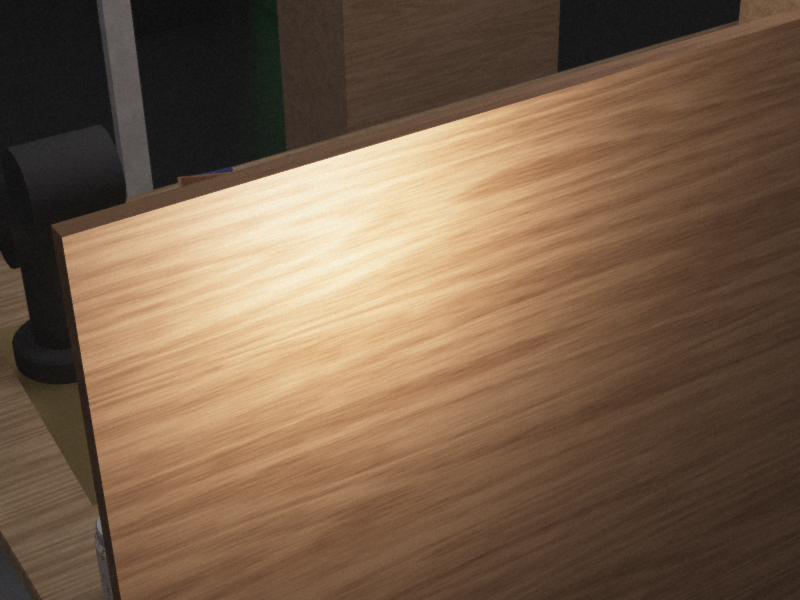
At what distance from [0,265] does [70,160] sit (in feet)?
1.710

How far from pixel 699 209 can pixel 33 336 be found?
0.897 m

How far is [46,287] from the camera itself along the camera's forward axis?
1.770 metres

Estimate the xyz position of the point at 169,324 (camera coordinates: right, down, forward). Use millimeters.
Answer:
(-162, 17, 1049)

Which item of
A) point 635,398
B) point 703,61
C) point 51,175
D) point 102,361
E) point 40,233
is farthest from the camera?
point 40,233

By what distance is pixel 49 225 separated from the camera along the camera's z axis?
5.269ft

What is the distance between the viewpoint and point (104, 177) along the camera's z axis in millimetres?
1603

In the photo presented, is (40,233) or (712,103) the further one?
(40,233)

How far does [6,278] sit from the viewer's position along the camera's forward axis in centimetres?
203.0

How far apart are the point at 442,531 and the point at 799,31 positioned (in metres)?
0.527

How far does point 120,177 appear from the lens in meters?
1.613

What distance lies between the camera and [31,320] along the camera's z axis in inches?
71.53

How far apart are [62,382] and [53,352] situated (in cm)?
3.8

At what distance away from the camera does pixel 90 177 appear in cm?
159.6

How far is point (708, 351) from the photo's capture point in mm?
1399

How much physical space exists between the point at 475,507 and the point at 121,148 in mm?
2040

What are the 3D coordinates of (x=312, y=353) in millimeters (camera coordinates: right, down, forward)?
(-66, 41, 1134)

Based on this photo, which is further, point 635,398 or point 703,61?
point 635,398

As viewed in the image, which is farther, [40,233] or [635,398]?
[40,233]

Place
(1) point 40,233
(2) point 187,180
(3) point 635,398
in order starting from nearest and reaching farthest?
(3) point 635,398, (1) point 40,233, (2) point 187,180

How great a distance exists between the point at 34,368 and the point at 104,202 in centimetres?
29.3

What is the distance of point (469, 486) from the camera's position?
1302mm

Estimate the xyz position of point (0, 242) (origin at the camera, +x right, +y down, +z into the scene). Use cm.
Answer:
(-47.1, -6.8, 176.1)
